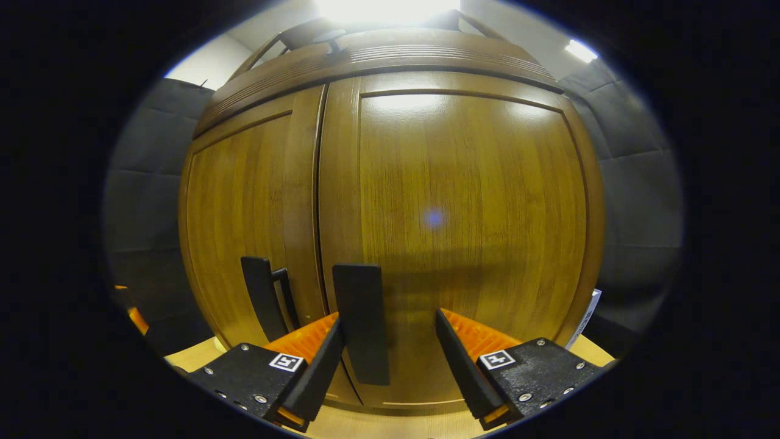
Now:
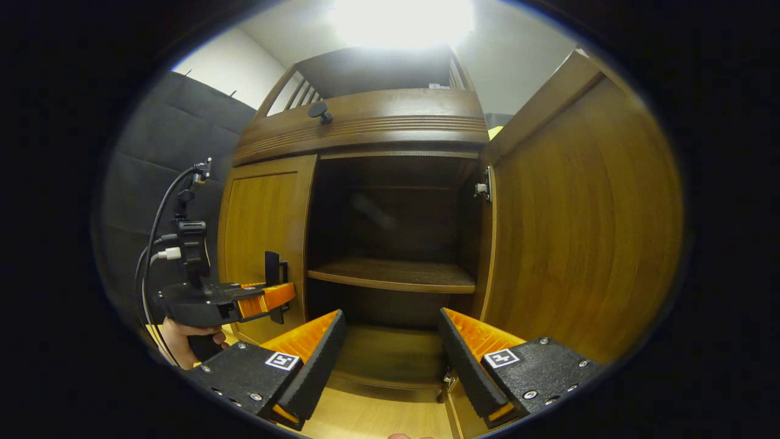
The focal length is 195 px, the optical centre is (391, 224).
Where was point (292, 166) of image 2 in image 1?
[285, 106]
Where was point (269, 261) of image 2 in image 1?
[252, 274]
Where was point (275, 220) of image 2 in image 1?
[253, 197]
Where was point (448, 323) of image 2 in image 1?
on the gripper
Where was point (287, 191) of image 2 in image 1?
[274, 144]
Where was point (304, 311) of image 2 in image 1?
hidden
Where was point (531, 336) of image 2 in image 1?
on the gripper
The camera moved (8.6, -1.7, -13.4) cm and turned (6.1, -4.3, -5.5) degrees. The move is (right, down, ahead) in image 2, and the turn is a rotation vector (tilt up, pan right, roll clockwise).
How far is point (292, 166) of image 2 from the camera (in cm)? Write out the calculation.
In image 1: (285, 106)
Lens distortion: too large to triangulate
Depth by eye ~ 30.1 cm
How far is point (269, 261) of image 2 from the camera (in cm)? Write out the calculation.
In image 1: (252, 274)
Lens distortion: too large to triangulate
Depth by eye ~ 25.1 cm
